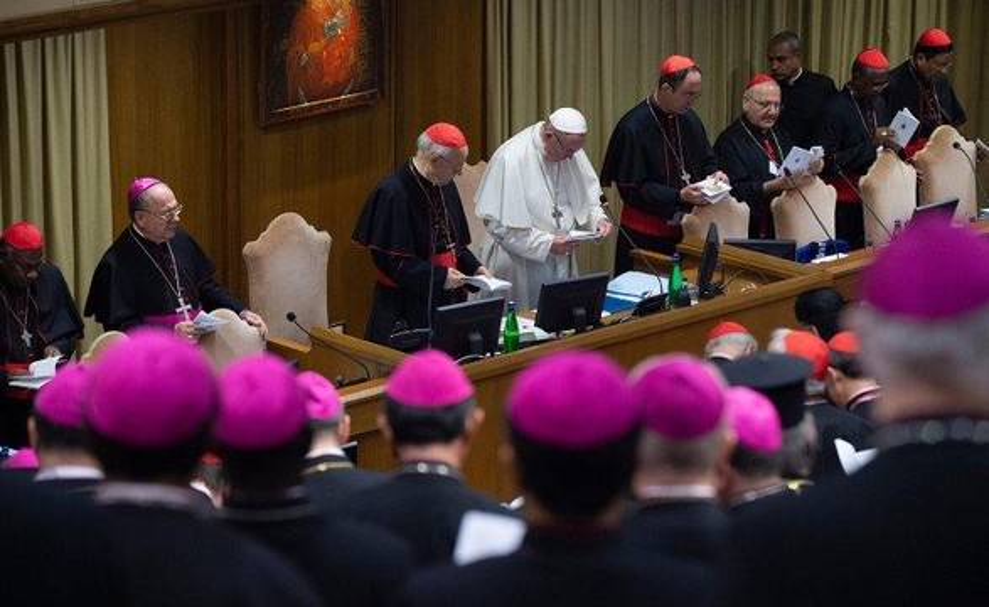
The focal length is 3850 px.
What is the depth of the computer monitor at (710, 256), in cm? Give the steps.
Endpoints: (710, 223), (711, 298)
True span ≈ 33.2 cm
Span in pixels = √((711 − 710)² + (298 − 223)²) = 75 px
Depth = focal length × true span / span in pixels = 3850 × 33.2 / 75 = 1704.3 cm
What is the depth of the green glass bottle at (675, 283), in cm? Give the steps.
Endpoints: (676, 253), (676, 307)
True span ≈ 23.5 cm
Span in pixels = 307 − 253 = 54 px
Depth = focal length × true span / span in pixels = 3850 × 23.5 / 54 = 1675.5 cm
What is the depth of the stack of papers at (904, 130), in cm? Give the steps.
Endpoints: (912, 113), (893, 141)
True span ≈ 19.2 cm
Span in pixels = √((912 − 893)² + (141 − 113)²) = 34 px
Depth = focal length × true span / span in pixels = 3850 × 19.2 / 34 = 2174.1 cm
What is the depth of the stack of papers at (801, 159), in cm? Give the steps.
Endpoints: (778, 174), (822, 148)
True span ≈ 27.0 cm
Span in pixels = √((822 − 778)² + (174 − 148)²) = 51 px
Depth = focal length × true span / span in pixels = 3850 × 27.0 / 51 = 2038.2 cm
